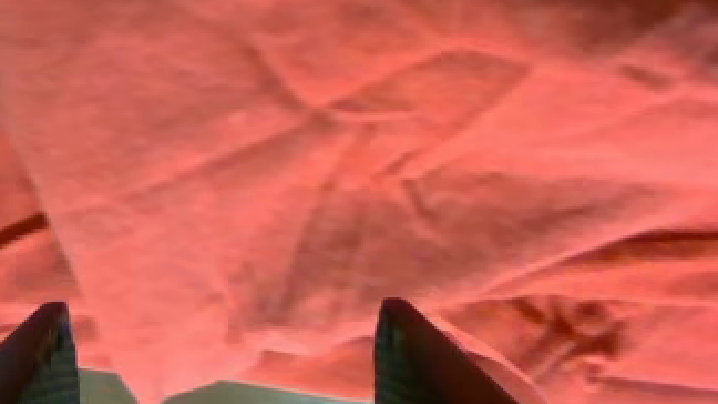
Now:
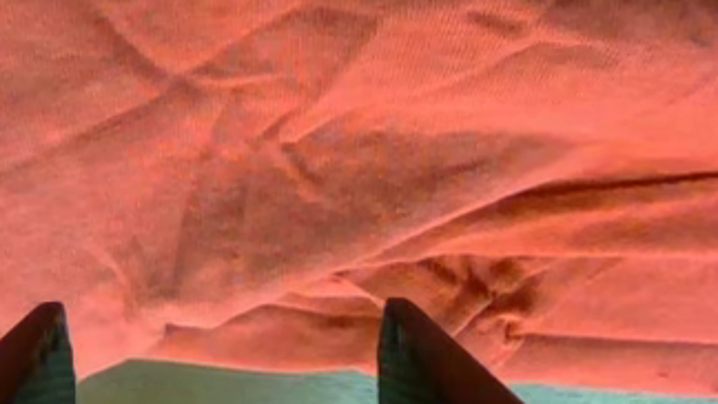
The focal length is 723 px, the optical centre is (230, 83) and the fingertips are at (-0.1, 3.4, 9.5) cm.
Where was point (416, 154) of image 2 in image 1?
[531, 196]
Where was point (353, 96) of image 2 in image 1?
[484, 137]
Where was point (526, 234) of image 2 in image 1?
[622, 279]
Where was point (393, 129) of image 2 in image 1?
[511, 171]
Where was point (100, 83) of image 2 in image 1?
[243, 112]
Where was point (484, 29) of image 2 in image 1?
[632, 82]
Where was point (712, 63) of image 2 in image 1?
out of view
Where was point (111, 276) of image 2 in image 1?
[220, 299]
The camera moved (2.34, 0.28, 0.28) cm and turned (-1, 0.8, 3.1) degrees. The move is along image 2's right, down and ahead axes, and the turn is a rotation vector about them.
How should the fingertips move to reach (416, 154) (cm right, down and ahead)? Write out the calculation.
In image 1: (531, 196)
Lens distortion: small
Corrected for the turn = (531, 196) rotated by (1, -0.8, -3.1) degrees = (524, 166)
Disparity in x = 524 - 416 = 108 px
Pixels from centre = 524 - 230 = 294 px
Depth = (focal length × move right - pixels from centre × move ahead) / disparity = (723 × 2.34 - 294 × 0.28) / 108 = (1691.82 - 82.32) / 108 = 1609.5 / 108 = 14.9 cm
Right of the camera = (x - centre x) × depth / focal length = (416 - 230) × 14.9 / 723 = 3.8 cm
Down from the camera = (y - centre y) × depth / focal length = (154 - 83) × 14.9 / 723 = 1.5 cm
From the fingertips = (right, down, depth) - fingertips = (3.8, 1.5, 14.9) - (-0.1, 3.4, 9.5) = (3.9, -1.9, 5.4) cm
Is that point where the fingertips would close? no
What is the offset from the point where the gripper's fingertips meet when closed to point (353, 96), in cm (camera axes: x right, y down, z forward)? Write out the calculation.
In image 1: (484, 137)
Lens distortion: small
Corrected for the turn = (484, 137) rotated by (1, -0.8, -3.1) degrees = (475, 111)
Disparity in x = 475 - 353 = 122 px
Pixels from centre = 475 - 230 = 245 px
Depth = (focal length × move right - pixels from centre × move ahead) / disparity = (723 × 2.34 - 245 × 0.28) / 122 = (1691.82 - 68.6) / 122 = 1623.22 / 122 = 13.3 cm
Right of the camera = (x - centre x) × depth / focal length = (353 - 230) × 13.3 / 723 = 2.3 cm
Down from the camera = (y - centre y) × depth / focal length = (96 - 83) × 13.3 / 723 = 0.2 cm
From the fingertips = (right, down, depth) - fingertips = (2.3, 0.2, 13.3) - (-0.1, 3.4, 9.5) = (2.4, -3.2, 3.8) cm
Is that point where the fingertips would close? no
